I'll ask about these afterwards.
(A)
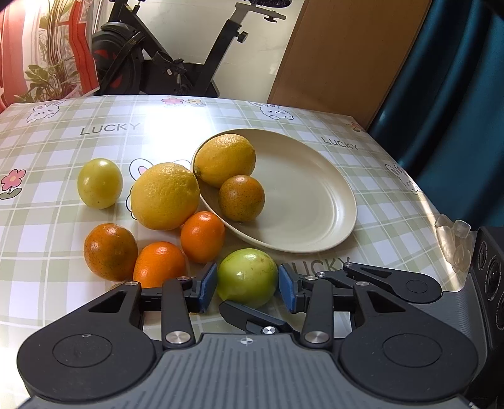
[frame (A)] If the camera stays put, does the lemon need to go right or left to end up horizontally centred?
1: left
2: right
2

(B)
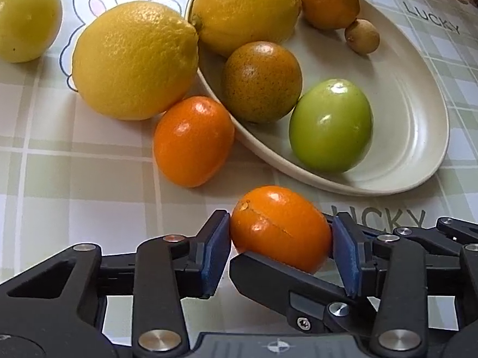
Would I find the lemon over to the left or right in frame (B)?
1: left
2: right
1

